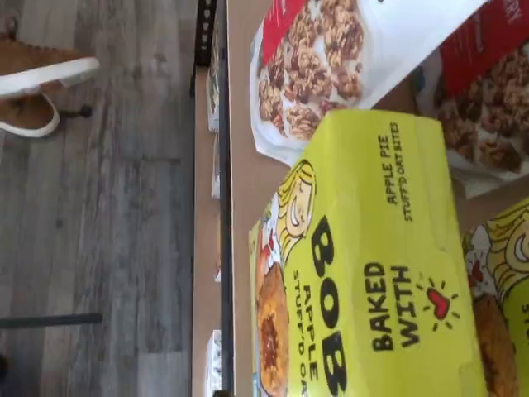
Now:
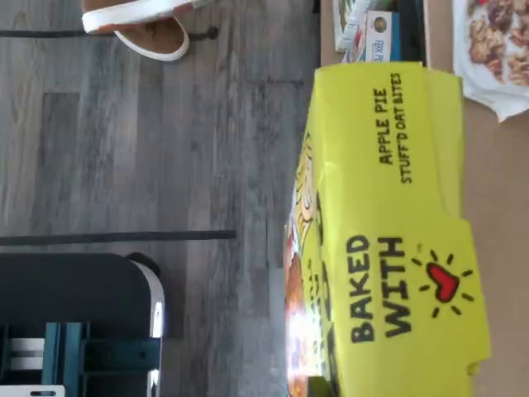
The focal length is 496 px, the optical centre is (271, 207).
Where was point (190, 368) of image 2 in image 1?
out of view
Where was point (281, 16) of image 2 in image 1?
[158, 99]
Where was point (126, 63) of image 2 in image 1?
out of view
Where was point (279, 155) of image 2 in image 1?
[153, 231]
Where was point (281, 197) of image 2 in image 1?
[154, 275]
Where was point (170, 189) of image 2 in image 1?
[29, 271]
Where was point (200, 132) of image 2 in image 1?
[67, 209]
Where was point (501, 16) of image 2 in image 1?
[276, 74]
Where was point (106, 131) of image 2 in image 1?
out of view
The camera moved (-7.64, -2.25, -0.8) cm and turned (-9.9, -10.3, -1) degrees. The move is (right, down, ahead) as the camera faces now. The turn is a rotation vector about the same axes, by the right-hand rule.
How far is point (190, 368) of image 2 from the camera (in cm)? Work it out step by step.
In image 1: out of view, so can't triangulate
Estimated depth ≈ 99.8 cm
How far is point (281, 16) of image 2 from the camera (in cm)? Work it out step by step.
In image 1: (158, 99)
Lens distortion: small
Corrected for the turn = (158, 99) rotated by (9.9, 10.3, 1) degrees = (248, 7)
Parallax in x = 248 − 281 = -33 px
Pixels from centre = 248 − 271 = -23 px
Depth = (focal length × move right − pixels from centre × move ahead) / parallax = (496 × (-7.64) − (-23) × (-0.8)) / (-33) = (-3789.44 − 18.4) / (-33) = -3807.84 / (-33) = 115.4 cm
